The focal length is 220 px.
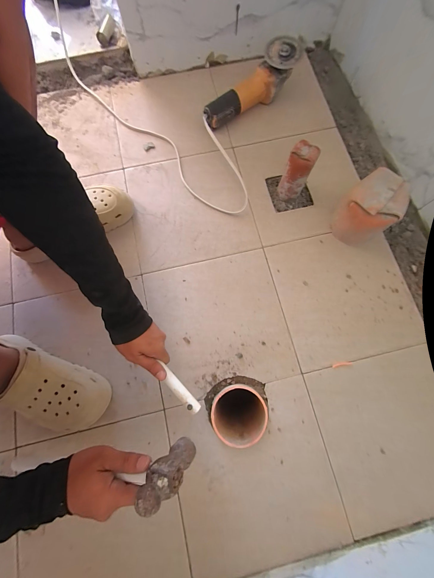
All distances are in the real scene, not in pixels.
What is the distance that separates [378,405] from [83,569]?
2.076 feet

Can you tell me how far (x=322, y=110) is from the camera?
1.954 ft

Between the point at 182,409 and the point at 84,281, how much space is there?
31.8 centimetres

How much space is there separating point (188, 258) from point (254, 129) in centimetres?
40.4

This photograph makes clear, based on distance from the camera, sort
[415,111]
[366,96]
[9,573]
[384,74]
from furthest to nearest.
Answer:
[366,96] → [384,74] → [415,111] → [9,573]

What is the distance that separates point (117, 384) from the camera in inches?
18.29

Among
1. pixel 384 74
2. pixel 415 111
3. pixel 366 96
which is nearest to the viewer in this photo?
pixel 415 111

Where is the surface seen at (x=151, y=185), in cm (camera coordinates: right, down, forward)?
(-17.2, -27.0, 57.8)

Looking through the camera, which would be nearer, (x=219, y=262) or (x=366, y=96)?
(x=219, y=262)

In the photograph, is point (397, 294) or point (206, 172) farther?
point (206, 172)

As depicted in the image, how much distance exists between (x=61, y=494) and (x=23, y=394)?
200 millimetres

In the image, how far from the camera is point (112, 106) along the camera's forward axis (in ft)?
2.026

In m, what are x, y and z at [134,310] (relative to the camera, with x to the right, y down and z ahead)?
(-0.135, 0.036, 0.363)

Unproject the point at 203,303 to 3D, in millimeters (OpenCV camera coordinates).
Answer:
(-31, 34, 506)

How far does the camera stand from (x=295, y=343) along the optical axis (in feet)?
1.584

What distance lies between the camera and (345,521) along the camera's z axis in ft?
1.309

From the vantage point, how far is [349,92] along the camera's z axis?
0.622 meters

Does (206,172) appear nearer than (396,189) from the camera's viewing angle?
No

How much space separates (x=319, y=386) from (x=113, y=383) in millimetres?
434

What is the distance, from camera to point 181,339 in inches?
19.27

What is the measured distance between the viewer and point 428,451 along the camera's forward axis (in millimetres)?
430

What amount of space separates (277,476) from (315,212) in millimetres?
583

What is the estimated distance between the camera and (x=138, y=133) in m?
0.600
